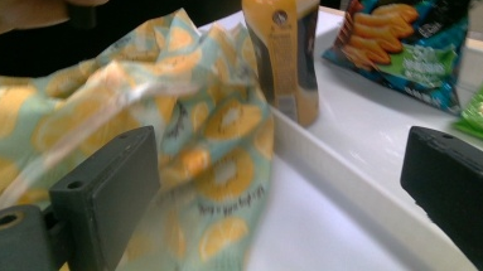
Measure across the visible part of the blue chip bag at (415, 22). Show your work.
Real span ≈ 10.4 cm
Endpoints: (349, 3), (465, 37)
Span in the image = √((465 − 349)² + (37 − 3)²) = 121 px
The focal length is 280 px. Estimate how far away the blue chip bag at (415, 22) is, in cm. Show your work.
Distance from the camera = focal length × real span / span in the image = 280 × 10.4 / 121 = 24.1 cm
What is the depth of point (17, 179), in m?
0.13
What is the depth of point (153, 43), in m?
0.29
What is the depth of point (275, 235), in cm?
19.1
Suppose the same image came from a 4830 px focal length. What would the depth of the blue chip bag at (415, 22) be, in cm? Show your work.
Distance from the camera = focal length × real span / span in the image = 4830 × 10.4 / 121 = 415.1 cm
